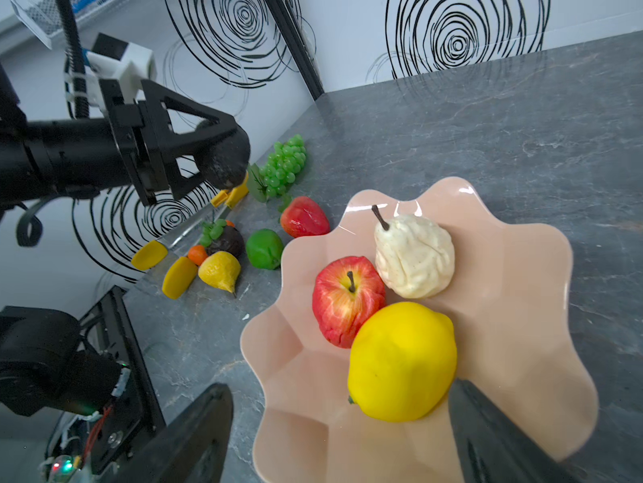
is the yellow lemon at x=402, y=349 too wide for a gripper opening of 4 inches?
no
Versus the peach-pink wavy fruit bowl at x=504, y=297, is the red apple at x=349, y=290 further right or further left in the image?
left
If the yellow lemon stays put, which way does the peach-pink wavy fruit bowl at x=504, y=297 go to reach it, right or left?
left
